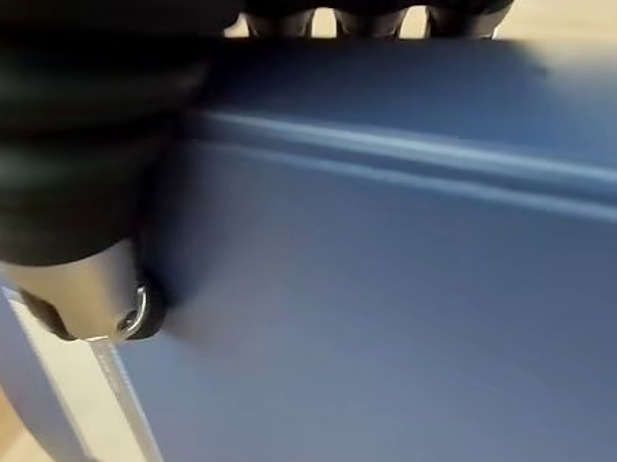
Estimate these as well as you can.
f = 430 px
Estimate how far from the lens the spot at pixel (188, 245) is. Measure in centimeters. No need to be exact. Roughly 9 cm from the viewpoint.
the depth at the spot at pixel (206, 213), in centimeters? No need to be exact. Around 8 cm.
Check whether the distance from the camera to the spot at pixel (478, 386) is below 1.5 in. No
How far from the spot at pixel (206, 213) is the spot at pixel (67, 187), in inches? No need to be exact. Just about 1 in.
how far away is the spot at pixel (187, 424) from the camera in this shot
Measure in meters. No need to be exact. 0.12 m from the camera.
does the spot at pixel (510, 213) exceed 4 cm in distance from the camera Yes
